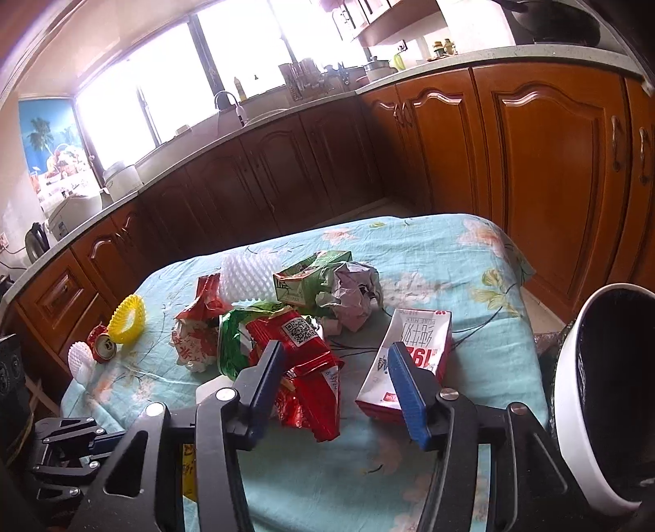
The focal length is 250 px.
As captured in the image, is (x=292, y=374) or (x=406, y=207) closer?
(x=292, y=374)

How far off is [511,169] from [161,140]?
2130mm

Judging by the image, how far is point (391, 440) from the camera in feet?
0.442

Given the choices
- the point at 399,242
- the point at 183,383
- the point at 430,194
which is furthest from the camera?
the point at 430,194

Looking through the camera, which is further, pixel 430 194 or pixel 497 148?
pixel 430 194

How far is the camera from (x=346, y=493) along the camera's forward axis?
0.113 metres

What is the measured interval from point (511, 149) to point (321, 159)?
995mm

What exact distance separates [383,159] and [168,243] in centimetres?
135.4

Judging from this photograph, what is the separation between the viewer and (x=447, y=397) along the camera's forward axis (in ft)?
0.237

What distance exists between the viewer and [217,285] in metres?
0.246

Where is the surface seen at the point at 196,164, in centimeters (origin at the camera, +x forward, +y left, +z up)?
(110.9, 73.2, 62.5)

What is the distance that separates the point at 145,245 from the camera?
111.8cm

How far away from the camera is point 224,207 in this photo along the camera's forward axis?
1279mm

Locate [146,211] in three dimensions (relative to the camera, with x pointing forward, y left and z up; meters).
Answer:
(1.156, 1.104, 0.412)

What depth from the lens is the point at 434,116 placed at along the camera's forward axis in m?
0.669

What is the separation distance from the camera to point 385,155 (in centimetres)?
116.5

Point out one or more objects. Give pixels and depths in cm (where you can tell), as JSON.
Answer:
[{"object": "red-and-white milk carton", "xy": [413, 350]}, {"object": "small red can", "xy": [102, 348]}, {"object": "yellow mesh ring", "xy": [127, 315]}, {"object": "red snack bag", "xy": [307, 368], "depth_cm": 12.5}]

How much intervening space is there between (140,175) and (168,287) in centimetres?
161.2
